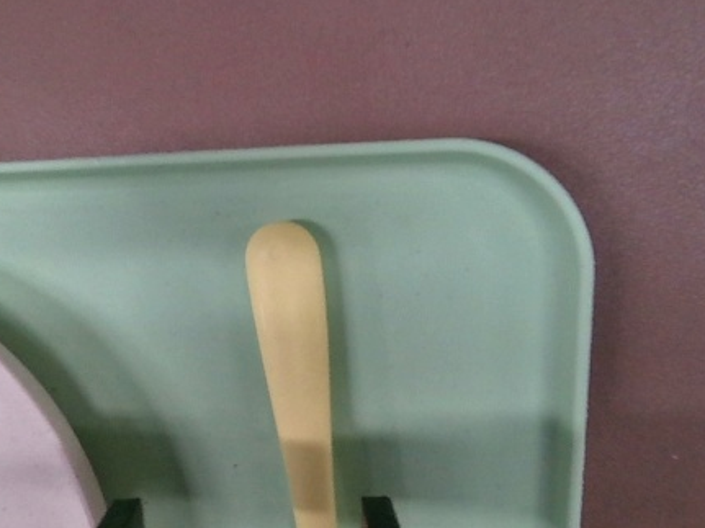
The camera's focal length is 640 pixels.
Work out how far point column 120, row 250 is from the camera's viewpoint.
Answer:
195 mm
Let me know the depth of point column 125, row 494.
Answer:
207 mm
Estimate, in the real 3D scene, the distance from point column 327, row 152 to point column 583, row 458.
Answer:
106 mm
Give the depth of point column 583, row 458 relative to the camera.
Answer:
170 mm
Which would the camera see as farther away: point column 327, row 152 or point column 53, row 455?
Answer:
point column 53, row 455
